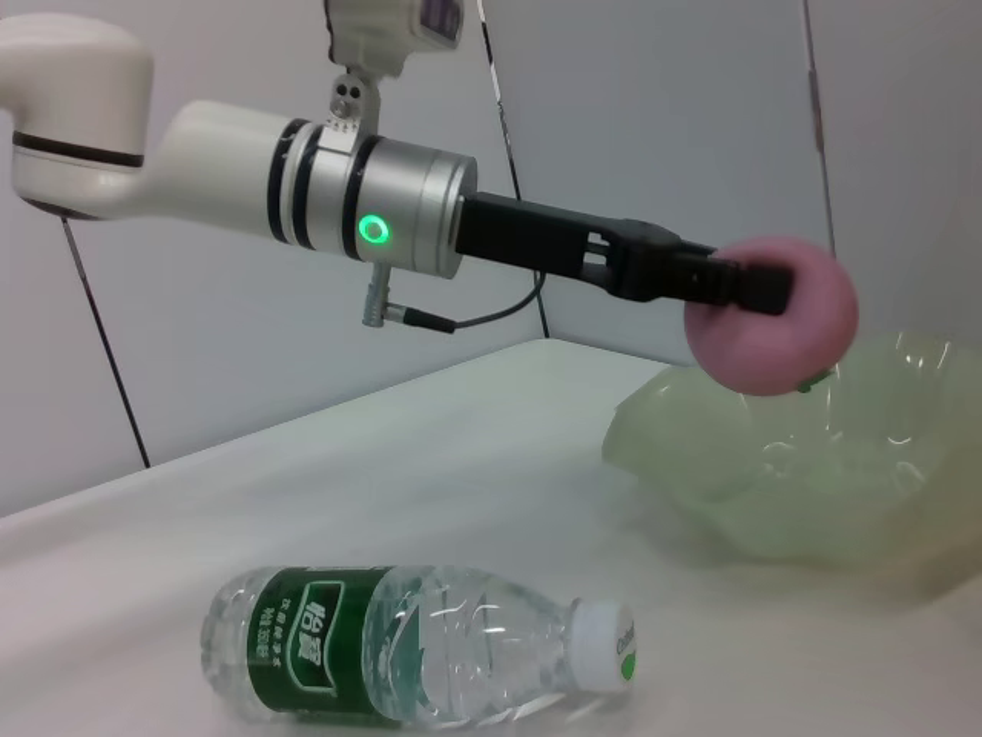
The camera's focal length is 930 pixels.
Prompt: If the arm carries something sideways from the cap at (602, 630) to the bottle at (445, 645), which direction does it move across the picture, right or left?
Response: Left

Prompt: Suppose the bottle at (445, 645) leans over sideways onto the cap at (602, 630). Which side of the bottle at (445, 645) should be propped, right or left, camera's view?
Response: Right

